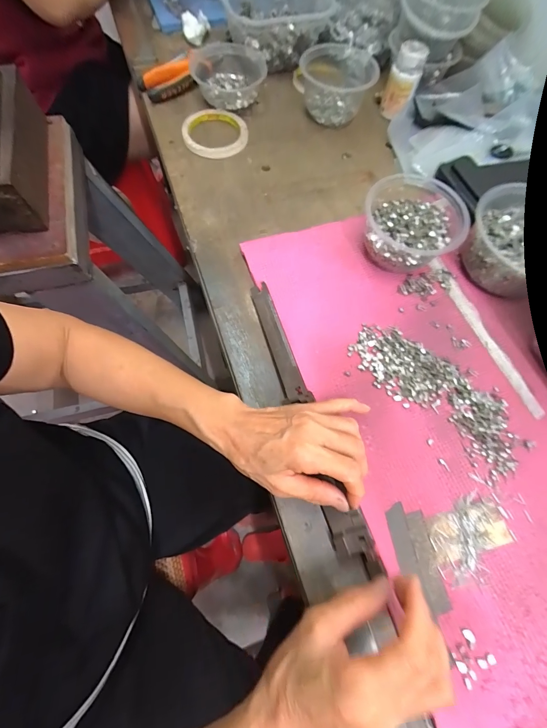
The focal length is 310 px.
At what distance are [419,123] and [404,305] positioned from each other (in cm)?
34.7

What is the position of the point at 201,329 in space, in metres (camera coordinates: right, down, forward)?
(-0.261, -0.126, 1.124)

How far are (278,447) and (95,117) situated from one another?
0.81 meters

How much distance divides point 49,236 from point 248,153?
1.021 ft

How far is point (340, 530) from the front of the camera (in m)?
0.28

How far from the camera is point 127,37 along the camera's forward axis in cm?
55.0

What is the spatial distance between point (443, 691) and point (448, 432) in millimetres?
200

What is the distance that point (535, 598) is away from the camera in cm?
27.4

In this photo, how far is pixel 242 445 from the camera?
0.27 metres

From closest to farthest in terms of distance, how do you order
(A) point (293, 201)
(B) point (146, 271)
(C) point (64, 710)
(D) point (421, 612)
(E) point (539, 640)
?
(D) point (421, 612)
(E) point (539, 640)
(C) point (64, 710)
(A) point (293, 201)
(B) point (146, 271)

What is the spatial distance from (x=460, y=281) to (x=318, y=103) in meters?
0.37

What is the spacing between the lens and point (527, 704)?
0.25m

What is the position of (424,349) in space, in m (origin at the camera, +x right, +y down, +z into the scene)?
(0.170, -0.016, 0.351)

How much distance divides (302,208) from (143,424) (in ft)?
1.36

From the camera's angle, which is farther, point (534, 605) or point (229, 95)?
point (229, 95)

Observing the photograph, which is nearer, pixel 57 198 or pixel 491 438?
pixel 491 438

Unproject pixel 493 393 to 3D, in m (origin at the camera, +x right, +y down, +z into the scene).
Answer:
(0.238, 0.032, 0.337)

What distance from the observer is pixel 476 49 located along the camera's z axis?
502 mm

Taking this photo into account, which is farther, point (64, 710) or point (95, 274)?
point (95, 274)

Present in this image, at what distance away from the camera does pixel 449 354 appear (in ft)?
1.17

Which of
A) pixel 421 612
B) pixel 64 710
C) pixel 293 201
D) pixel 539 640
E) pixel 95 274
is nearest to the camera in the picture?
pixel 421 612

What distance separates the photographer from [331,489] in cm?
26.5

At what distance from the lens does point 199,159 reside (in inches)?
17.97
